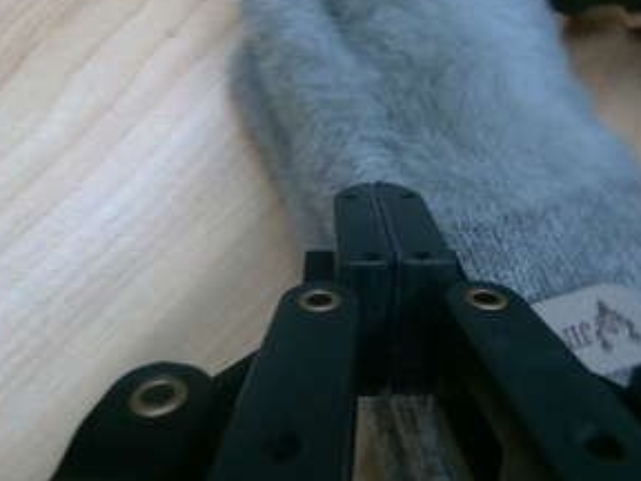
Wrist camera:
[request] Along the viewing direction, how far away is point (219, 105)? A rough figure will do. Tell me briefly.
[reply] The camera is separated from point (219, 105) by 17 centimeters.
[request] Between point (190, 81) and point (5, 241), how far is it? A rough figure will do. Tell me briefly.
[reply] The straight-line distance between point (5, 241) and point (190, 81) is 8 centimeters.
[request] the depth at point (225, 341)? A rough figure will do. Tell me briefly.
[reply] Point (225, 341) lies at roughly 14 centimeters from the camera.
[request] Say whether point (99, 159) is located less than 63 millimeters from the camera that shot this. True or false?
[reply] False.
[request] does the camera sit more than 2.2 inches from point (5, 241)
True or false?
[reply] True.
